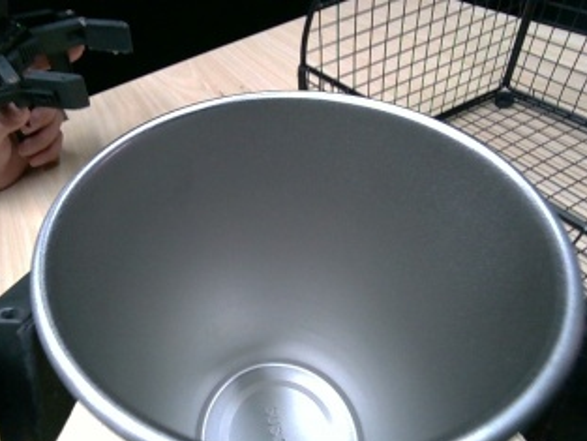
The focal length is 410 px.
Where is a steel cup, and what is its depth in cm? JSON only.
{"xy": [306, 273], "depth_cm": 11.1}
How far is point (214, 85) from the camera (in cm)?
47.2
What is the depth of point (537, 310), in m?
0.06
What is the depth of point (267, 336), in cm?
12.2
